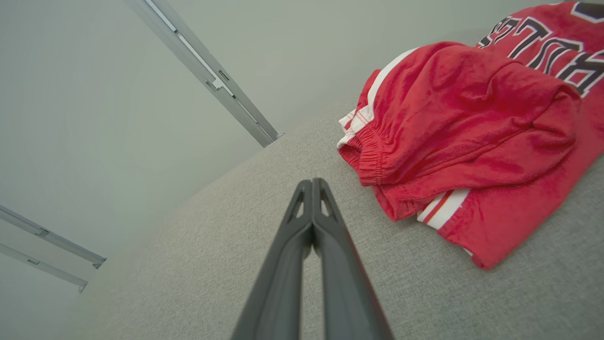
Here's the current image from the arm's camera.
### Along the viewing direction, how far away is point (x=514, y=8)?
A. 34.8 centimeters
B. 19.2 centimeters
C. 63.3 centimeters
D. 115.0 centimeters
C. 63.3 centimeters

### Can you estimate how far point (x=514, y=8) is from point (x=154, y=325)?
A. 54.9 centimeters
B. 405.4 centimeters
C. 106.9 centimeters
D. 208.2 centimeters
C. 106.9 centimeters

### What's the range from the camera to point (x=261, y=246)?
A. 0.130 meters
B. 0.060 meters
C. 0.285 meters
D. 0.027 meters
C. 0.285 meters

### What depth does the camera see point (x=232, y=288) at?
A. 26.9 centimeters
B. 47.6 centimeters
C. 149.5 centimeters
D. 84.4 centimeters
A. 26.9 centimeters

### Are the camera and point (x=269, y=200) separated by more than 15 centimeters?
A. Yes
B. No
A. Yes

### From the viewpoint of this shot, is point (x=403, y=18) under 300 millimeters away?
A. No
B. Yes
A. No

